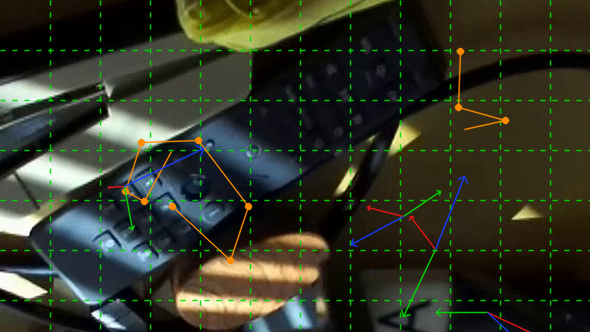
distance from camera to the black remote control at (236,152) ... 0.325 meters.
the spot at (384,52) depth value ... 0.324 meters.
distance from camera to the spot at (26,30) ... 0.304 meters.
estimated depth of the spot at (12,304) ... 0.343 meters.
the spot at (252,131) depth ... 0.323 meters.
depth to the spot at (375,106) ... 0.334 meters.
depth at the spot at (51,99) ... 0.297 meters.
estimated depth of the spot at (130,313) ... 0.355 meters.
